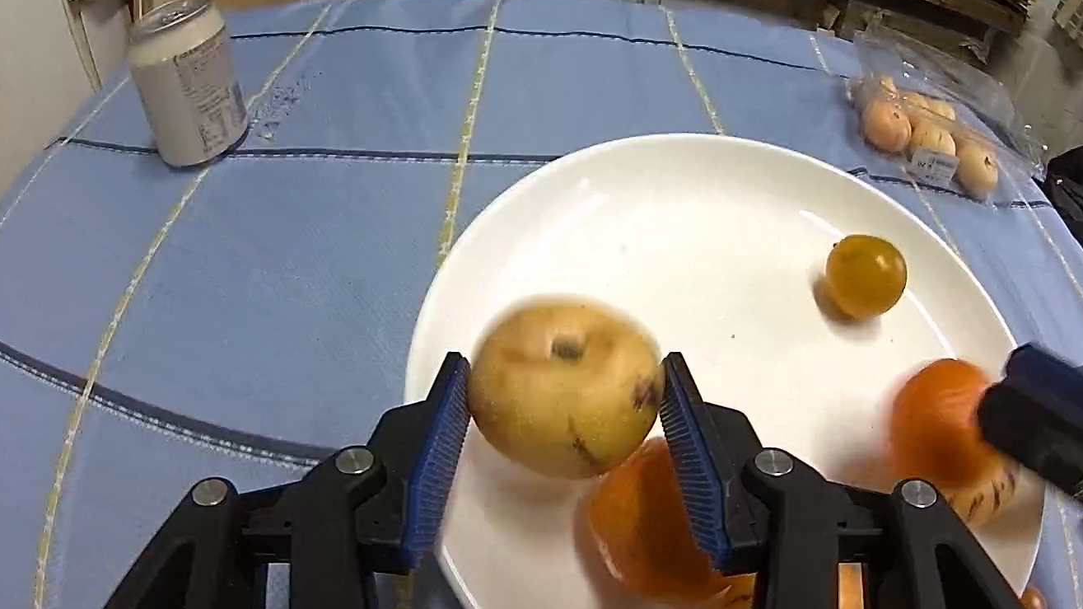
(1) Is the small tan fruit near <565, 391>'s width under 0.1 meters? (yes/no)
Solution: Yes
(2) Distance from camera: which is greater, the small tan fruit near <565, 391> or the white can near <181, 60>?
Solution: The white can
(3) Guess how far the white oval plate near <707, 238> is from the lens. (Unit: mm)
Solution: 228 millimeters
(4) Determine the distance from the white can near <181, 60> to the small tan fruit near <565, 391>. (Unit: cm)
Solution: 25.3 centimeters
